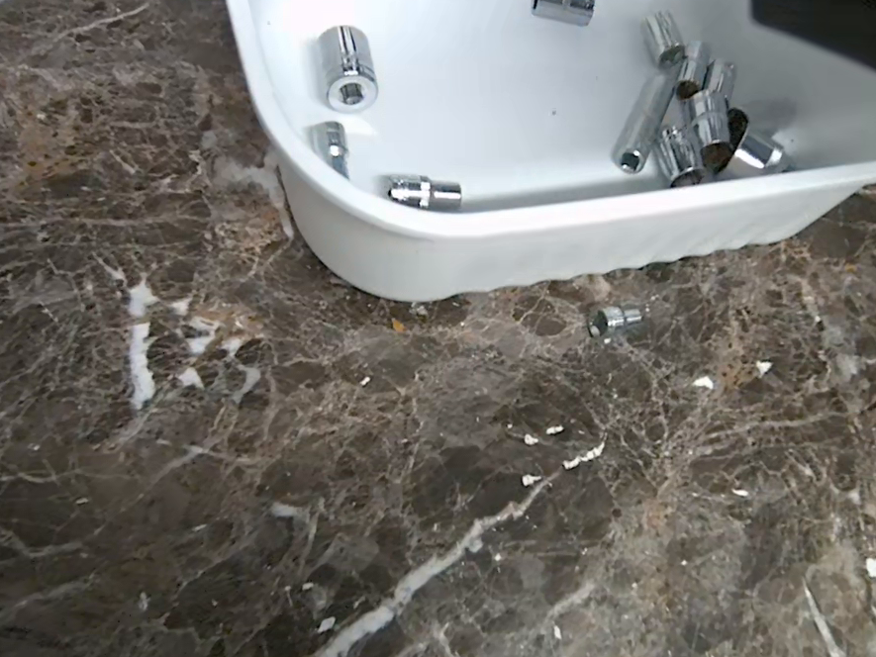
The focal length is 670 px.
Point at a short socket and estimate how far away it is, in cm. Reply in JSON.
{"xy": [350, 89], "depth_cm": 24.9}
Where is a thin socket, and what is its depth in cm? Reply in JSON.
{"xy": [647, 114], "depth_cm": 27.5}
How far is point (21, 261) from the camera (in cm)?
20.3
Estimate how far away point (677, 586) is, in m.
0.221
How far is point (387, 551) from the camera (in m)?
0.201
